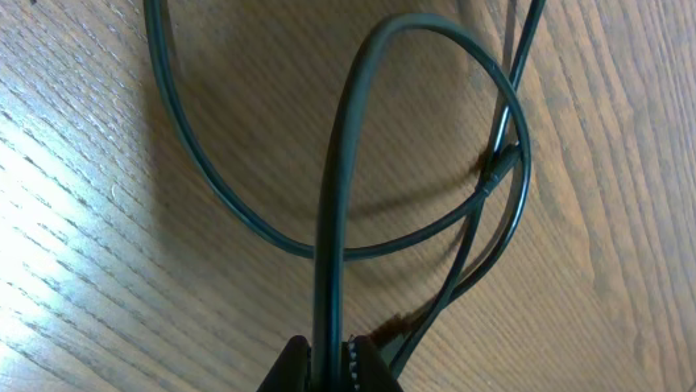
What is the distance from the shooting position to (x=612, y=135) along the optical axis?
226 mm

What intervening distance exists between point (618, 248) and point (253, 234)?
0.728 feet

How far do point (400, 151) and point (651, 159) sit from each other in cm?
16.9

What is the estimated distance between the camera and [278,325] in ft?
0.553

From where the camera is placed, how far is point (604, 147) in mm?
226

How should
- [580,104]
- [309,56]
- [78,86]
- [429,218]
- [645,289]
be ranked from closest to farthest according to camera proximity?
1. [78,86]
2. [309,56]
3. [429,218]
4. [580,104]
5. [645,289]

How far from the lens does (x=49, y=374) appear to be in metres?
0.135

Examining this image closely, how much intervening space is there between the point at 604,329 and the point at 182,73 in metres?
0.289

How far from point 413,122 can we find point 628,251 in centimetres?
18.2

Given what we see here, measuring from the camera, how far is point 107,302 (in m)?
0.137

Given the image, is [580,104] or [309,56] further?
[580,104]

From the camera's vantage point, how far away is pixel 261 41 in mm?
137

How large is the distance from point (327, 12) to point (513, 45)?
0.278 ft

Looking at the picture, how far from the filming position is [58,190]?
0.123 metres

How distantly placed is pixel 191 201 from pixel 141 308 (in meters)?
0.041

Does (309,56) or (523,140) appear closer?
(309,56)

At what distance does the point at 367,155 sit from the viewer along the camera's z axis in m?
0.165

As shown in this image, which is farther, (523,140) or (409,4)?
(523,140)

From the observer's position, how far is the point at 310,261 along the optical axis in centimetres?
16.7

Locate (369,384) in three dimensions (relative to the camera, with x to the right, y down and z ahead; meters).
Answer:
(0.004, 0.031, 0.070)

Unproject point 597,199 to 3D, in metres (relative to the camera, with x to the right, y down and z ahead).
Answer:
(0.135, 0.002, 0.236)

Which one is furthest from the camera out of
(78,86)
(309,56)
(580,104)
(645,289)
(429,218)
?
(645,289)

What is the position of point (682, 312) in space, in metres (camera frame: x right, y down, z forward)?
(0.245, 0.085, 0.318)
